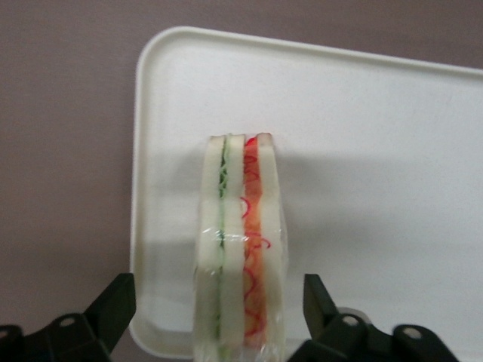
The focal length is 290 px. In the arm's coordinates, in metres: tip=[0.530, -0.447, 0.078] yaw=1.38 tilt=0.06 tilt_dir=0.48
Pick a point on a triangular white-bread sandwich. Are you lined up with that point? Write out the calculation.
Triangular white-bread sandwich: pixel (242, 240)
Where the gripper would land: (221, 278)
Gap right in the image ≈ 0.012 m
Gap up in the image ≈ 0.026 m
Image right, in the arm's axes = (cos(yaw), sin(yaw)) = (cos(1.38), sin(1.38)) = (0.190, 0.982)
Image up, in the arm's axes = (-sin(yaw), cos(yaw)) = (-0.982, 0.190)
Move = gap right × image right + gap up × image up = 0.012 × (0.190, 0.982) + 0.026 × (-0.982, 0.190) = (-0.023, 0.017) m
New position = tip + move = (0.530, -0.447) + (-0.023, 0.017) = (0.507, -0.430) m
Distance to move = √((-0.023)² + 0.017²) = 0.029 m
Lined up (within 0.02 m)? 0.029 ≥ 0.02, so no
